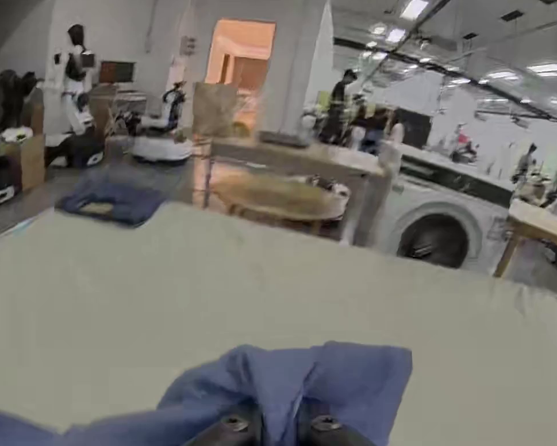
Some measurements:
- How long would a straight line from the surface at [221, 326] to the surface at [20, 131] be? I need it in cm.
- Straight line: 297 cm.
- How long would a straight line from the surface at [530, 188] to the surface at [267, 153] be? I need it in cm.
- Straight line: 630 cm.
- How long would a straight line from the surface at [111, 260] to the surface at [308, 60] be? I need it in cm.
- Straight line: 600 cm.
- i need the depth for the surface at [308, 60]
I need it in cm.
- I'd say 567 cm.
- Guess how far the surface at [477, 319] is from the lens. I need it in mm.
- 685 mm, roughly.
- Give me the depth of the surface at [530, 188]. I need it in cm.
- About 525 cm from the camera.
